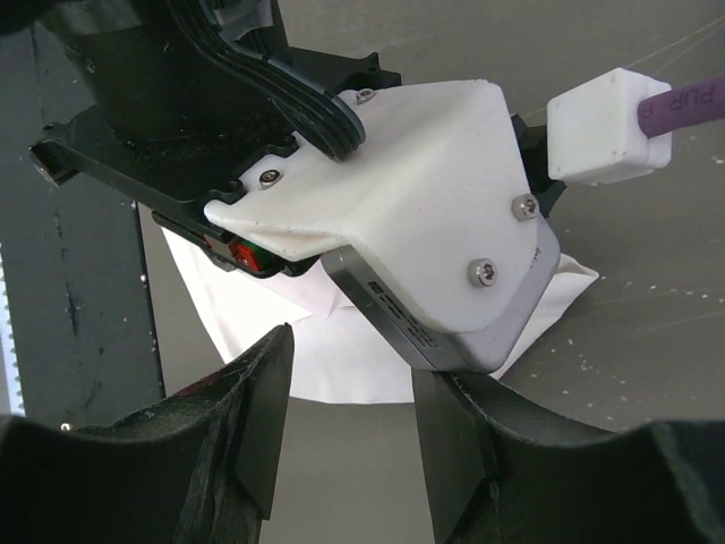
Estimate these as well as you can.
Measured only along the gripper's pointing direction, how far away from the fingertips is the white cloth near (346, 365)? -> Roughly 6.3 cm ahead of the tips.
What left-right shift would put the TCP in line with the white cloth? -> Maybe 0.7 cm to the left.
